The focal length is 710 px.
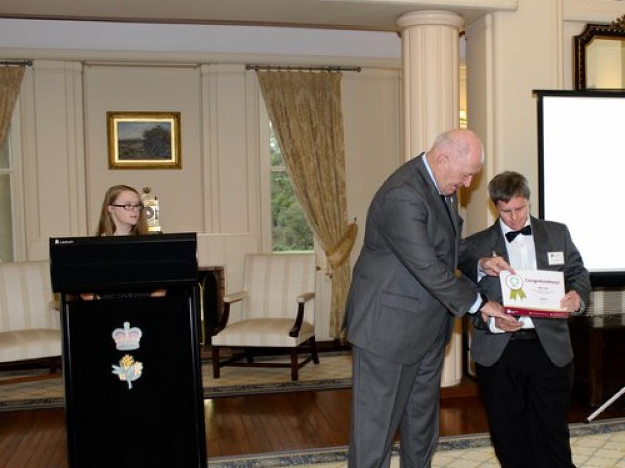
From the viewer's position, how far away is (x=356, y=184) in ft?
23.0

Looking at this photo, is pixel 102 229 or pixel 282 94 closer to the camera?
pixel 102 229

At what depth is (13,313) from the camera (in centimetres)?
562

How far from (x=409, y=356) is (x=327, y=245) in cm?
408

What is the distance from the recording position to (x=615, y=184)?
4277mm

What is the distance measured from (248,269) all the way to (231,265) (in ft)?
1.71

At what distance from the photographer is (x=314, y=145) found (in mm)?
6809

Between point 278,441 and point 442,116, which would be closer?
point 278,441

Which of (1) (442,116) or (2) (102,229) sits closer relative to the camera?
(2) (102,229)

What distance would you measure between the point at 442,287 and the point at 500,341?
1.52 feet

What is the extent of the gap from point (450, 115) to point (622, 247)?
1.43 metres

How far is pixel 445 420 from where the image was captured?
448cm

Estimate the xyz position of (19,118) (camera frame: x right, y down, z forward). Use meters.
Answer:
(-2.62, -1.04, 6.38)

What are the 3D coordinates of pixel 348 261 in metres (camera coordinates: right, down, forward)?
(0.35, 0.27, 6.90)

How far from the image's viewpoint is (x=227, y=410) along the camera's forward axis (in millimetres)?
4754

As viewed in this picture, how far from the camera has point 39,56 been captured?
626 centimetres

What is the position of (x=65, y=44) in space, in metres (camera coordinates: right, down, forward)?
(-2.19, -1.68, 6.31)

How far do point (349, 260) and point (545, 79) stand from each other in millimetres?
2773

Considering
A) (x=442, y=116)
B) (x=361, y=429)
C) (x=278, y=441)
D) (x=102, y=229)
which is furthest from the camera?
(x=442, y=116)

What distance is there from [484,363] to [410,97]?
2.44 metres

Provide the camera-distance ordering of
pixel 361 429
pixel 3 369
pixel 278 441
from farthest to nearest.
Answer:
pixel 3 369 → pixel 278 441 → pixel 361 429

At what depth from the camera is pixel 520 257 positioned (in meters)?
3.01

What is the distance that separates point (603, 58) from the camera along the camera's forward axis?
4.91m
